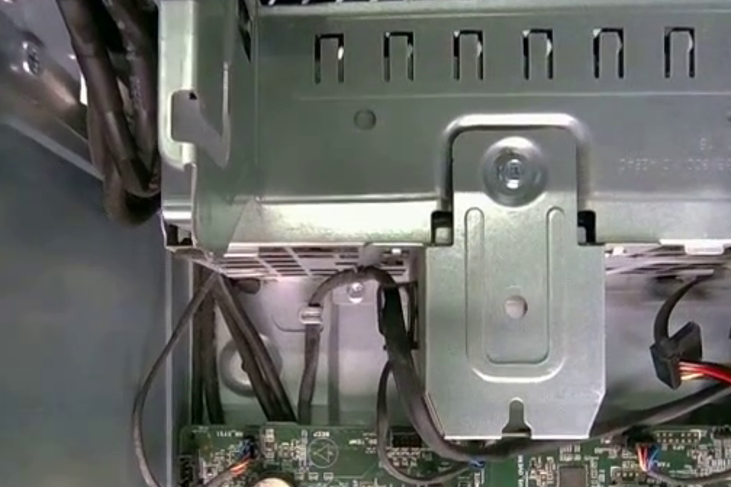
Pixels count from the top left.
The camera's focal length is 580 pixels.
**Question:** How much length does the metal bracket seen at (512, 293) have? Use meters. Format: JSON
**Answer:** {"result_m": 0.086}

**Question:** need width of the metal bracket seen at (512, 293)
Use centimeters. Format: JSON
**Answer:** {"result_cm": 4.8}

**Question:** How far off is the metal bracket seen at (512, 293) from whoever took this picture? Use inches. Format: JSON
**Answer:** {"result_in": 6.0}

